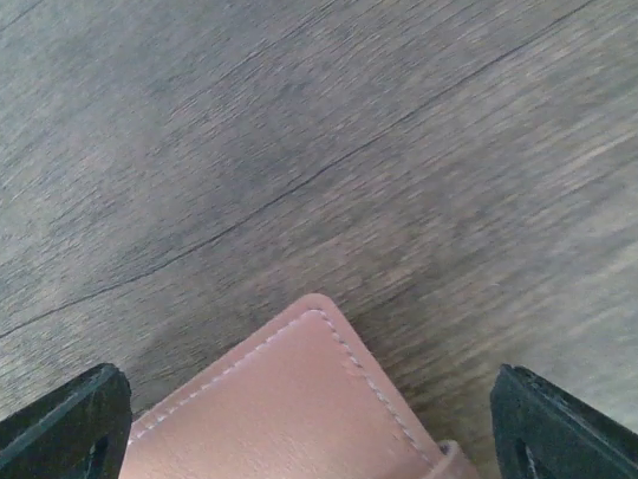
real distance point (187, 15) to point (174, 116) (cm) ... 3.0
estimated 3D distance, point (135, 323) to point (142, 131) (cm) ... 5.5
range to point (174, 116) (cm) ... 13.0
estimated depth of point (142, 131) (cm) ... 13.1
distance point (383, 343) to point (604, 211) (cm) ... 6.0
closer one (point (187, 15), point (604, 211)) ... point (604, 211)
